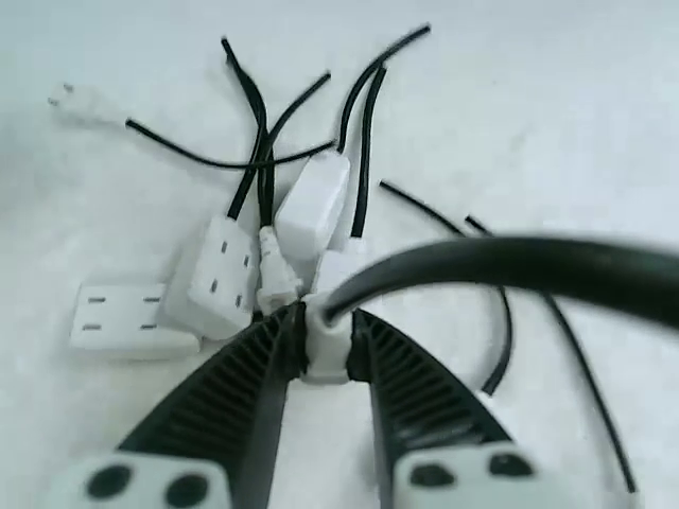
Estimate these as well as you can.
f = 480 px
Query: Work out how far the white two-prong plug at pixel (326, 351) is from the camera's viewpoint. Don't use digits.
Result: one hundred twenty-three millimetres
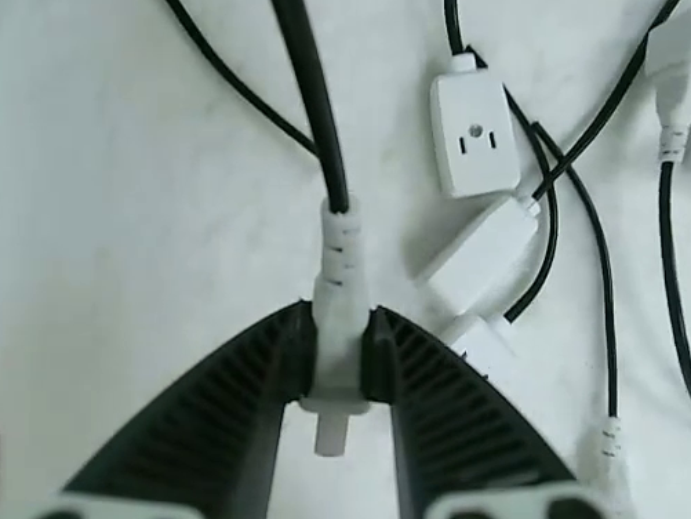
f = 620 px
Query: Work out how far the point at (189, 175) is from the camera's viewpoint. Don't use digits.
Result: two hundred sixty-eight millimetres
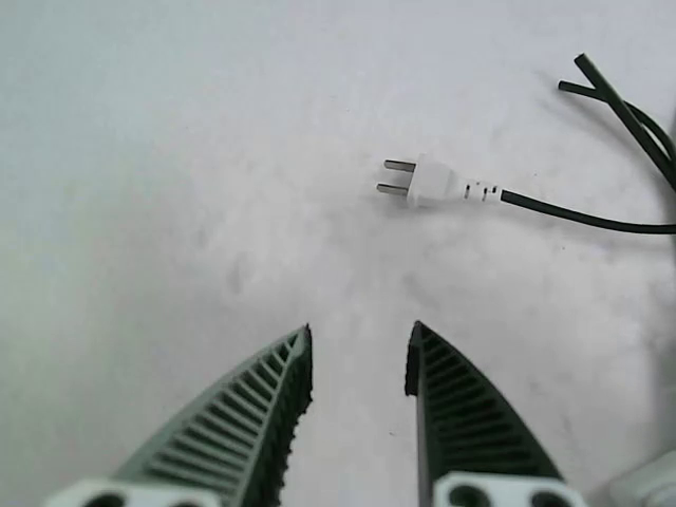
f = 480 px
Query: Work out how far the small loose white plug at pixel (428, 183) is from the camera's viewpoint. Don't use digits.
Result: one hundred eighty-two millimetres
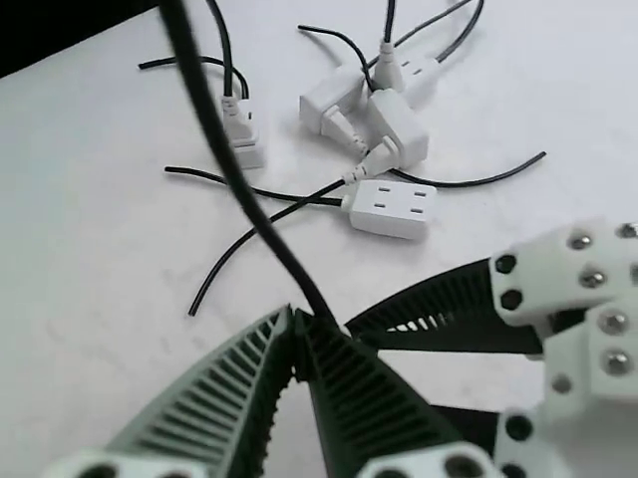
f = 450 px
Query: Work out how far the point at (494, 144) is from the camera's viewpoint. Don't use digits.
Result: two hundred seventy-two millimetres
